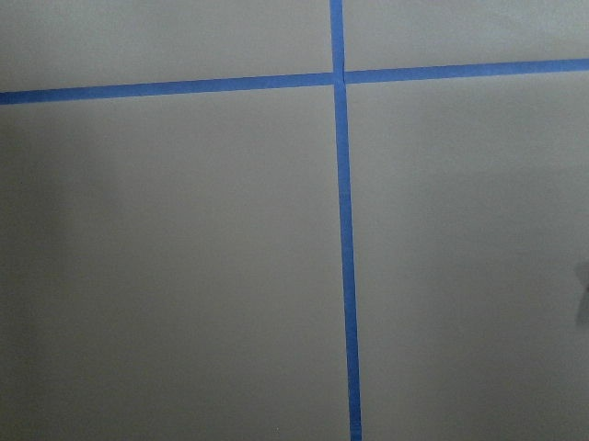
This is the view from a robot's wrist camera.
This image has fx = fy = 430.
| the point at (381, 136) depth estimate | 35 cm. |
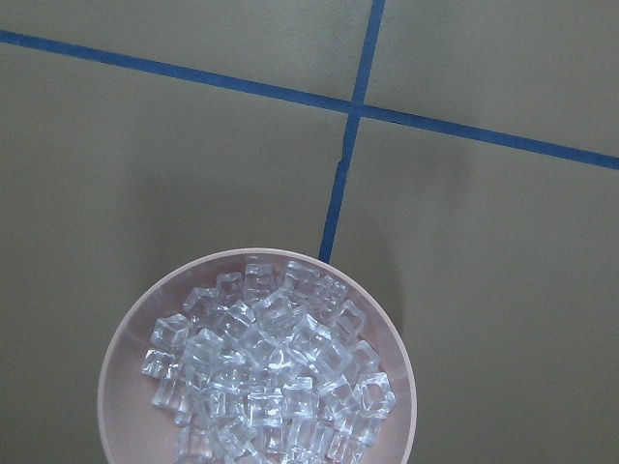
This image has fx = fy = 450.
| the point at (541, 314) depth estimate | 38 cm. |
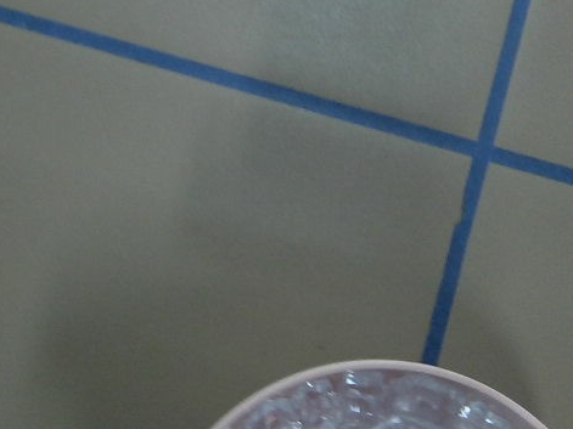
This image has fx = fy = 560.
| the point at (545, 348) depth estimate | 34 cm. |
